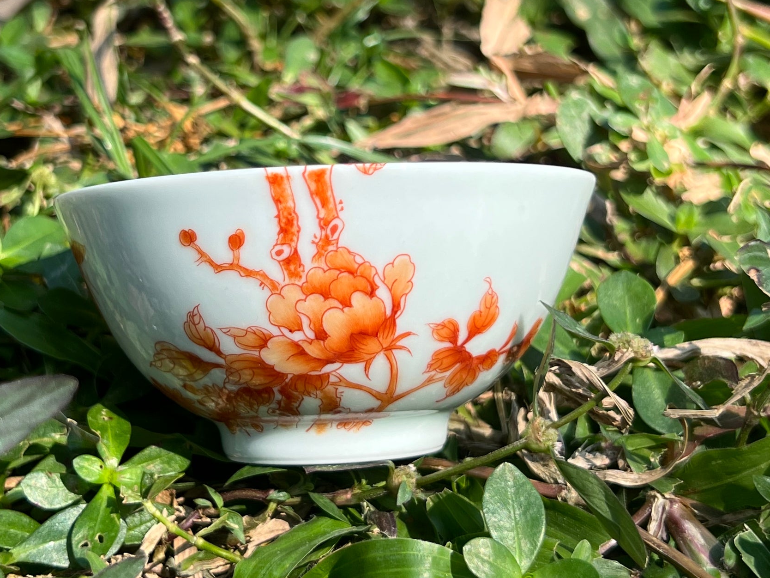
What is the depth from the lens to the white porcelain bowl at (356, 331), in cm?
13.7
